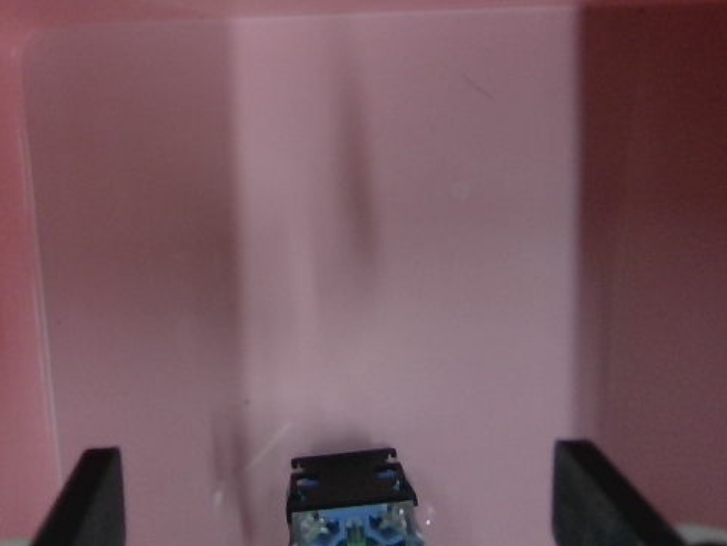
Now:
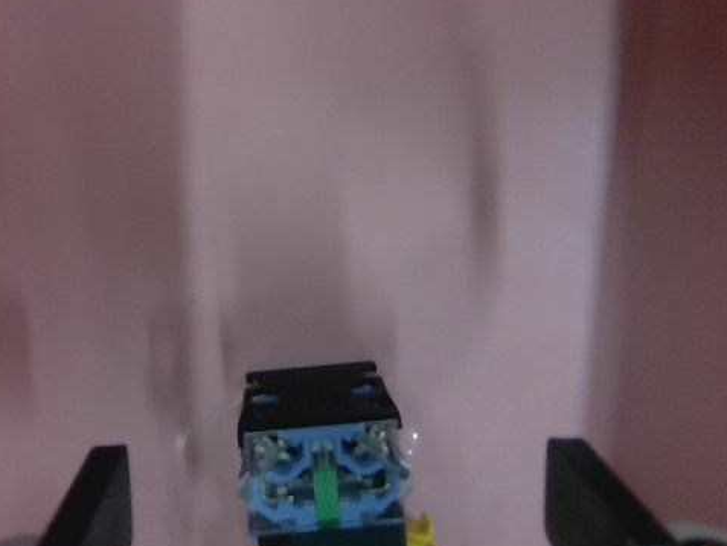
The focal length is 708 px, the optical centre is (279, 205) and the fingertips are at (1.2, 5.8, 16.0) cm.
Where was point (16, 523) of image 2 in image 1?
out of view
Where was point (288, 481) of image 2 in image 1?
out of view
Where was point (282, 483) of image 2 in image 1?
out of view
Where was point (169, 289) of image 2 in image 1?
[228, 389]
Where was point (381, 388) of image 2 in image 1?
[400, 472]
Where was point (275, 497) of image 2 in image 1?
out of view
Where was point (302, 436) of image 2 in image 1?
[338, 515]
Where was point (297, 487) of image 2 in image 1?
out of view
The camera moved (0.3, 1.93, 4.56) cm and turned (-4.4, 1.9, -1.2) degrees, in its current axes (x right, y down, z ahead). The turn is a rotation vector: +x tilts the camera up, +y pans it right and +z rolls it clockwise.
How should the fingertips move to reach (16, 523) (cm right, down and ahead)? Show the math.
Same point in image 1: out of view, so can't triangulate
Depth by eye ≈ 17.8 cm
Right of the camera = (x - centre x) × depth / focal length = (16 - 279) × 17.8 / 708 = -6.6 cm
Down from the camera = (y - centre y) × depth / focal length = (523 - 205) × 17.8 / 708 = 8.0 cm
From the fingertips = (right, down, depth) - fingertips = (-6.6, 8.0, 17.8) - (1.2, 5.8, 16.0) = (-7.8, 2.2, 1.8) cm
Between the fingers? no
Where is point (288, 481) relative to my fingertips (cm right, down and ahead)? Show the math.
Same point in image 1: out of view, so can't triangulate
Depth by eye ≈ 14.9 cm
Right of the camera = (x - centre x) × depth / focal length = (288 - 279) × 14.9 / 708 = 0.2 cm
Down from the camera = (y - centre y) × depth / focal length = (481 - 205) × 14.9 / 708 = 5.8 cm
From the fingertips = (right, down, depth) - fingertips = (0.2, 5.8, 14.9) - (1.2, 5.8, 16.0) = (-1.0, 0.0, -1.1) cm
Between the fingers? yes
